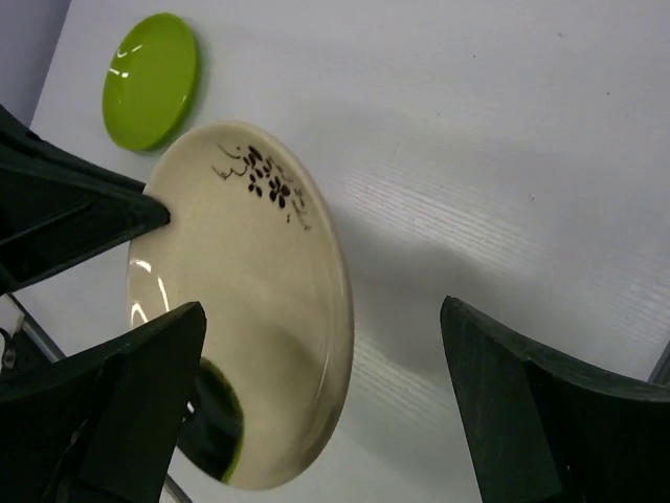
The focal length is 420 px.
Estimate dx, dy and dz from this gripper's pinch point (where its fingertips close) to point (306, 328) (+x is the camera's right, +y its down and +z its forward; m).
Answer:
(-0.006, 0.008, 0.006)

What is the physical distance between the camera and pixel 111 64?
48.1 centimetres

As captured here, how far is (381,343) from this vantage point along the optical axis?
296mm

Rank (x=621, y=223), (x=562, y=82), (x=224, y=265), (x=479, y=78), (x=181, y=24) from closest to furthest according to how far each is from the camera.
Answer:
(x=224, y=265) → (x=621, y=223) → (x=562, y=82) → (x=479, y=78) → (x=181, y=24)

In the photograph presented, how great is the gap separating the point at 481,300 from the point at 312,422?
15.8cm

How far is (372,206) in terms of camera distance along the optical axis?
311 millimetres

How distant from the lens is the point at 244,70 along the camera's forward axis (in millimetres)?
395

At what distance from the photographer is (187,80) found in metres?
0.425

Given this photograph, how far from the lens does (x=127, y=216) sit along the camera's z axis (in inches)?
8.02

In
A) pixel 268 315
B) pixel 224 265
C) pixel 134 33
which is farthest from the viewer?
pixel 134 33

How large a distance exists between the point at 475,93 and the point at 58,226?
264mm

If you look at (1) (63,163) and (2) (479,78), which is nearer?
(1) (63,163)

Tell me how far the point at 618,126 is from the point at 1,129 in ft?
1.091

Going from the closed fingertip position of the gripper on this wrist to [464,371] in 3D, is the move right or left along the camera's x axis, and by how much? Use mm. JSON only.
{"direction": "right", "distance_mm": 43}

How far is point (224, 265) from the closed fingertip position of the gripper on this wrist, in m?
0.069

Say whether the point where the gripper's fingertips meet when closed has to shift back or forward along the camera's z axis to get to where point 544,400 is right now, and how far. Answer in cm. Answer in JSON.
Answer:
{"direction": "back", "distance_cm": 7.4}

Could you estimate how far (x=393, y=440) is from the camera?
28.4 centimetres

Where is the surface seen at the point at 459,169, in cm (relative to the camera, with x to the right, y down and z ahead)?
(8.3, -5.8, 28.1)

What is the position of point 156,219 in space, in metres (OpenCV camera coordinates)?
(-0.090, -0.017, 0.206)

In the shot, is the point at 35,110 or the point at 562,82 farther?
the point at 35,110

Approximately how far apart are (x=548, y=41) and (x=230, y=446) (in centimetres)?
29.6

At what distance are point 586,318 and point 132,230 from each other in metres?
0.252

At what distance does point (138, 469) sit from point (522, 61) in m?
0.298

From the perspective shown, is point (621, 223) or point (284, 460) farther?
point (621, 223)

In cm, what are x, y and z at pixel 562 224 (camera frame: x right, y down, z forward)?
(13.5, -1.8, 24.6)

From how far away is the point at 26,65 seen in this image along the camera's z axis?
586mm

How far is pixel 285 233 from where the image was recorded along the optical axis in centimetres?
16.1
